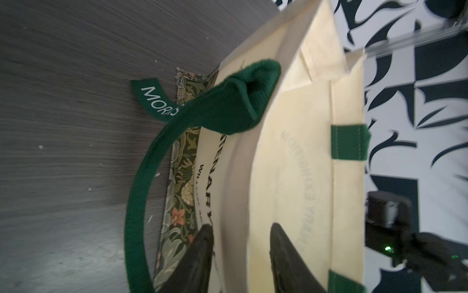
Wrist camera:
(1) whats the distance gripper tips -> the canvas bag at pixel x=270, y=176
Solution: 129mm
